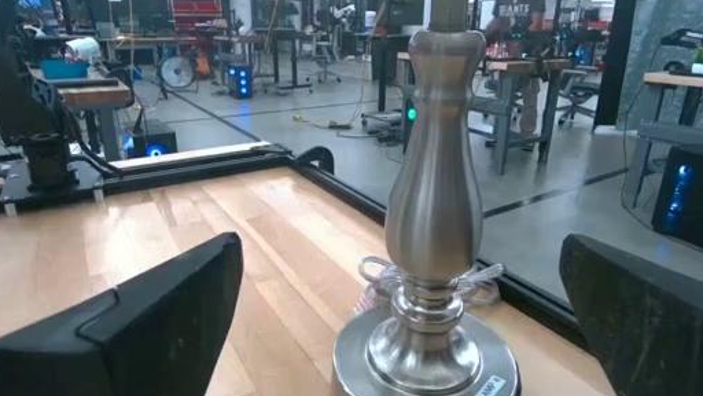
- Which is closer: pixel [464, 136], pixel [515, 351]? Tell me briefly.
- Pretty sure it's pixel [464, 136].
- From where this photo was taken, how far away is pixel [30, 248]? Tell me briefly.
- It's roughly 52.3 cm from the lens.
- Estimate depth: pixel [688, 245]. Tell me briefly.
- Somewhere near 246.8 cm.
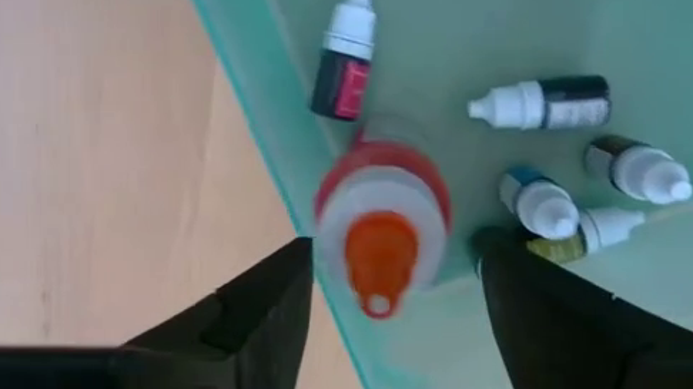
- Which is closer: pixel [362, 319], pixel [511, 250]? Tell me briefly.
- Pretty sure it's pixel [511, 250].
- From where this photo was taken, how far away is pixel [616, 224]? Tell me briefly.
- It's roughly 17.1 cm from the lens.
- Estimate depth: pixel [489, 220]. Tell me briefly.
- Somewhere near 19.2 cm.
